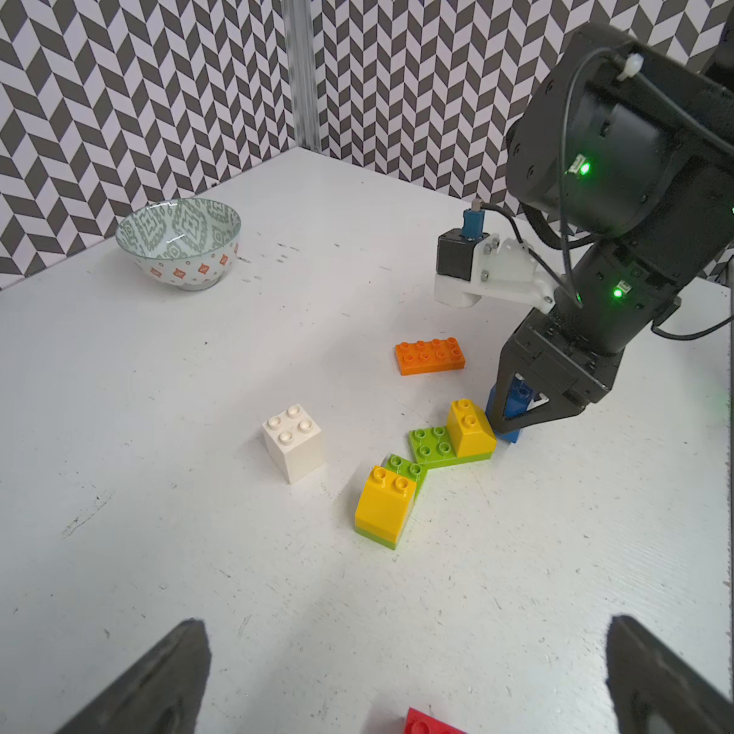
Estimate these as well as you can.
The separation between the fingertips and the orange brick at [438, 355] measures 11.8 in.
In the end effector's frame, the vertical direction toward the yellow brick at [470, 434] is down.
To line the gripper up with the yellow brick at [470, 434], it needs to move 2.7 in right.
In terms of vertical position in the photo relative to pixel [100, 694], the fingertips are further up.
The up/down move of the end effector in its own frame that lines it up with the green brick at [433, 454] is 3.8 in down.
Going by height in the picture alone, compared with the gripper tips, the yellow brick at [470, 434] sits higher.
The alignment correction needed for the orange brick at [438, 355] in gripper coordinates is 2.1 in right and 2.3 in down.
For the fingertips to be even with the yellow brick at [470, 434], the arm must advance 7.8 in.
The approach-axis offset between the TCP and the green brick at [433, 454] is 7.9 in.
